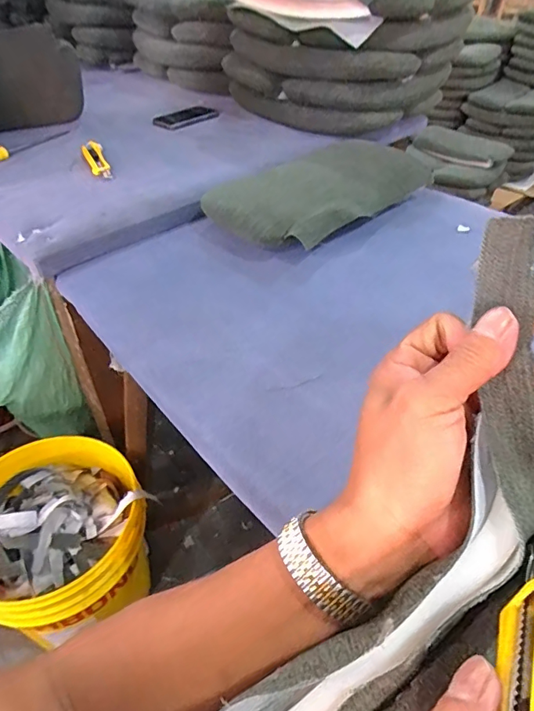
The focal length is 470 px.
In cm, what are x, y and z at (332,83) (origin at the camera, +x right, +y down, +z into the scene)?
(13.5, -56.1, 96.3)

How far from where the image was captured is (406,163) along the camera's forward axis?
0.882 meters

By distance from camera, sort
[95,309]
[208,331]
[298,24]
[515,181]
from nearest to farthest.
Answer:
[208,331]
[95,309]
[298,24]
[515,181]

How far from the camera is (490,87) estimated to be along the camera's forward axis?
235.4 cm

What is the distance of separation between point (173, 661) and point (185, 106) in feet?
4.051

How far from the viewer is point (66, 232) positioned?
75.2cm

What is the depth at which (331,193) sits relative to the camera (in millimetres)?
784

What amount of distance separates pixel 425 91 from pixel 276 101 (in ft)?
1.155

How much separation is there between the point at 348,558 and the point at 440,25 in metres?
1.117

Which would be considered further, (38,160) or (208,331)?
(38,160)

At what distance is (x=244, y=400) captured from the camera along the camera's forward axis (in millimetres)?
543

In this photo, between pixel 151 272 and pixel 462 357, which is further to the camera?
pixel 151 272

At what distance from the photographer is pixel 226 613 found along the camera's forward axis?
233mm

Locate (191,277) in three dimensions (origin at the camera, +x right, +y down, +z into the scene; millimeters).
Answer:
(-114, -118, 706)

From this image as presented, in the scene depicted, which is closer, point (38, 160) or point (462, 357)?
point (462, 357)

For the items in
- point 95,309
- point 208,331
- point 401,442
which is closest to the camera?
point 401,442

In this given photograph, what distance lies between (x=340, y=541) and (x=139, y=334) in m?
0.468

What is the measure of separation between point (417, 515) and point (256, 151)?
3.193 feet

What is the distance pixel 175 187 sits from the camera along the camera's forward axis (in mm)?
872

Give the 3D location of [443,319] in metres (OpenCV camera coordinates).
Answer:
(0.092, -0.019, 0.244)

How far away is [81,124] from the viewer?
111.4cm

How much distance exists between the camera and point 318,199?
75.9 cm

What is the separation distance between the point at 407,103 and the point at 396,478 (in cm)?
110.7
